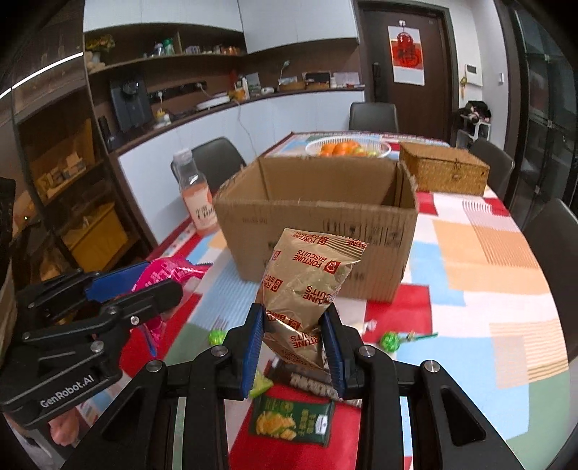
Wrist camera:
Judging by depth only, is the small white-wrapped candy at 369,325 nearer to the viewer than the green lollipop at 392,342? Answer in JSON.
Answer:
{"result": false}
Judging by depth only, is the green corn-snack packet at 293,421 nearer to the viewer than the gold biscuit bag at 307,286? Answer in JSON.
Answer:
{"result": false}
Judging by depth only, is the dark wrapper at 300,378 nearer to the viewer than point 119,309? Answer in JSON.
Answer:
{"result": false}
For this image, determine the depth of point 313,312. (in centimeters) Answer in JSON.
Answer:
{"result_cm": 10.1}
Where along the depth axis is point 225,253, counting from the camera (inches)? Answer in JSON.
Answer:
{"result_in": 16.5}
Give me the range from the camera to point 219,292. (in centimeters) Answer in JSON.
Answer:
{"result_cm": 34.5}
